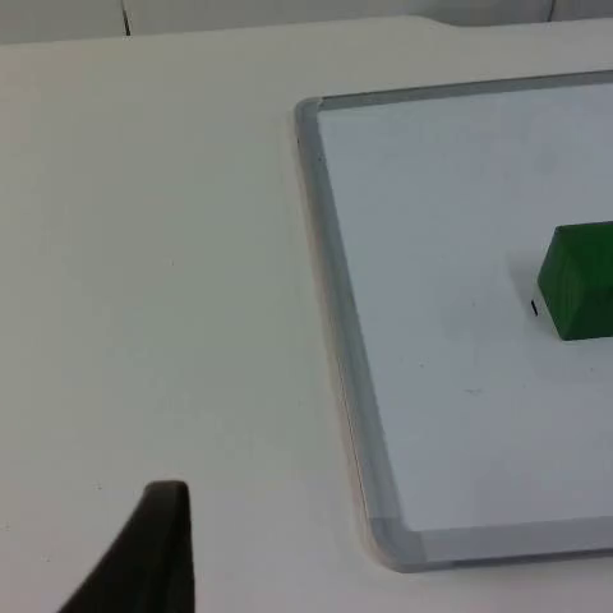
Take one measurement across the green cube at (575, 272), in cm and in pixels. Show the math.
True span ≈ 6.5 cm
Edges: (575, 225), (575, 339)
Span in pixels = 339 − 225 = 114 px
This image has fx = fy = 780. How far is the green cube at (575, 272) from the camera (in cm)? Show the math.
Distance = focal length × true span ÷ span in pixels = 780 × 6.5 ÷ 114 = 44.5 cm
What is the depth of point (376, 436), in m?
0.43
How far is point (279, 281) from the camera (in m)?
0.52
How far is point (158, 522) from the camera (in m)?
0.10
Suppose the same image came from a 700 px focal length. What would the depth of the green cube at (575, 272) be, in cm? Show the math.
Distance = focal length × true span ÷ span in pixels = 700 × 6.5 ÷ 114 = 39.9 cm
